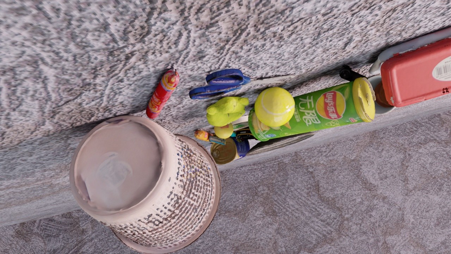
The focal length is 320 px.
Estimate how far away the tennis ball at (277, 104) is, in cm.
52.8
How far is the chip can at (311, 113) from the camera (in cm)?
57.2
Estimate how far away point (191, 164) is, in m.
0.92
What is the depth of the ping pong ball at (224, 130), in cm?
67.6
